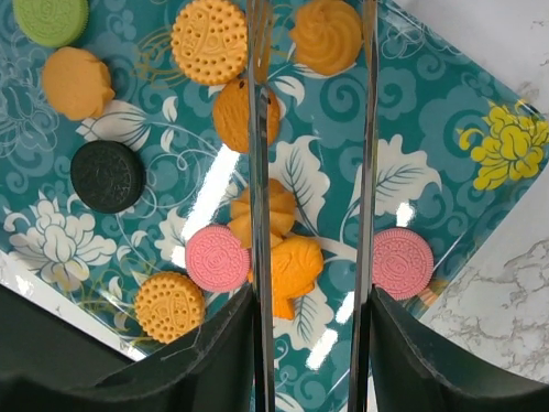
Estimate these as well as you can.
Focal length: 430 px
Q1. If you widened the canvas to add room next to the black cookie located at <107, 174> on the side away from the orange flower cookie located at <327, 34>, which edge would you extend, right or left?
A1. left

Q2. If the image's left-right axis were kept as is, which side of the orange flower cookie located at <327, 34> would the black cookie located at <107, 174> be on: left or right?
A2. left

